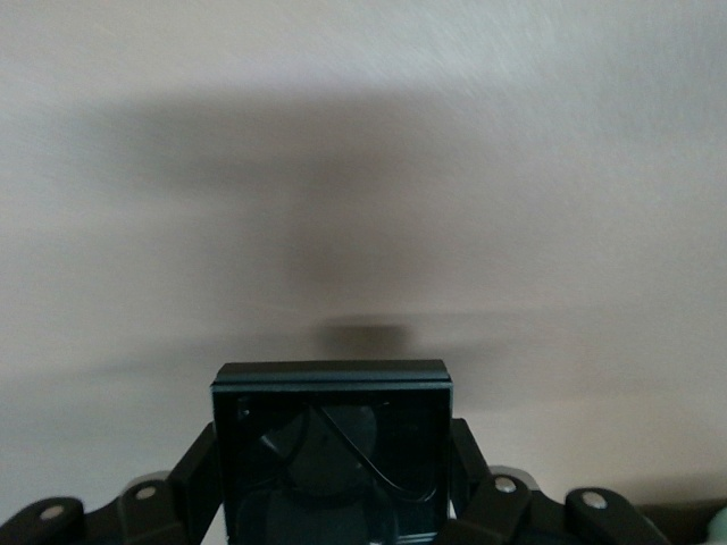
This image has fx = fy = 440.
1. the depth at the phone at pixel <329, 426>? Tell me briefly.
Maybe 12.3 cm.
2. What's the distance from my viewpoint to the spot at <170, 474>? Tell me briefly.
Approximately 11.9 cm.
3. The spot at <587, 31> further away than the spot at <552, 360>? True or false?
False.
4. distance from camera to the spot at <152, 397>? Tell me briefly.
Its depth is about 17.9 cm.
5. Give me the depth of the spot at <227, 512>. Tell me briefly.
About 12.7 cm from the camera.
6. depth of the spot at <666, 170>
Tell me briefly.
14.6 cm or so.
